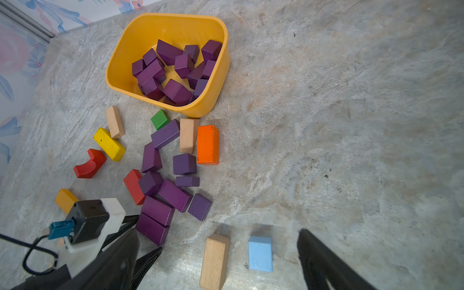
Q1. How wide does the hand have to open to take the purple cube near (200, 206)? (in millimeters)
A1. Maybe 33 millimeters.

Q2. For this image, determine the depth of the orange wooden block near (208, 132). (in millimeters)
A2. Estimated at 281 millimeters.

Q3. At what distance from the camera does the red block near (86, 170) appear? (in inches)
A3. I'd estimate 14.8 inches.

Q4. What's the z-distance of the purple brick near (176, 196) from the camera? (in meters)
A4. Maybe 0.294 meters.

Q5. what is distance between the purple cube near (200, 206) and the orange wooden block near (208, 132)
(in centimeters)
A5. Close to 11.7 centimeters.

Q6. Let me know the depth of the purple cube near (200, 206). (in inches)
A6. Roughly 10.8 inches.

